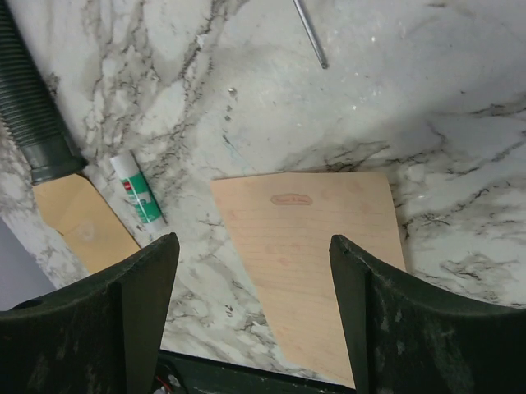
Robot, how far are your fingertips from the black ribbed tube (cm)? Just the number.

29.3

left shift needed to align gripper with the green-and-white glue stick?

Yes.

